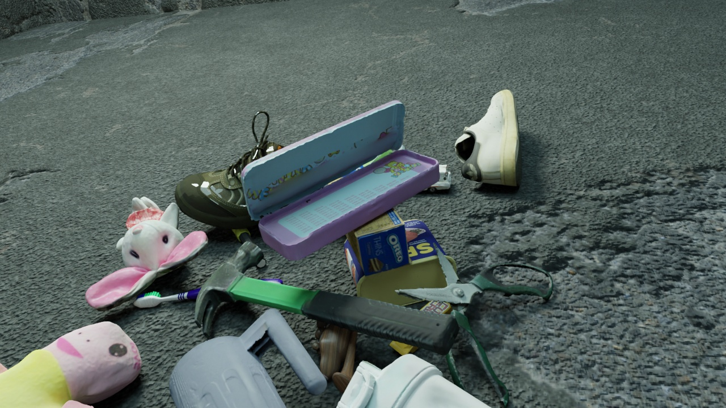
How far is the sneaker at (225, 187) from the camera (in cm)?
73.1
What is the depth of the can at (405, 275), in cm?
62.2
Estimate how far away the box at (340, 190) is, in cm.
55.7
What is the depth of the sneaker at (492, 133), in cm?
85.7
